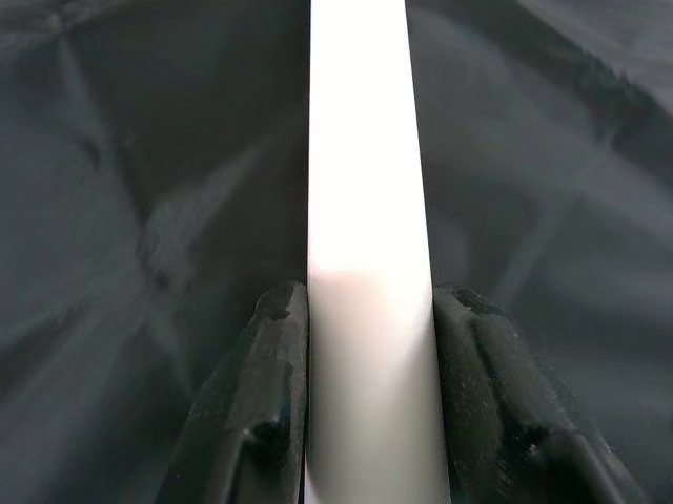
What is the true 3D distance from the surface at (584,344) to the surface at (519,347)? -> 2.3 inches.
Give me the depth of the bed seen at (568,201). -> Not in frame.
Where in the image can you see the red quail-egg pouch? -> Can't see any red quail-egg pouch.
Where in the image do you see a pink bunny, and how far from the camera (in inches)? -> Can't see any pink bunny.
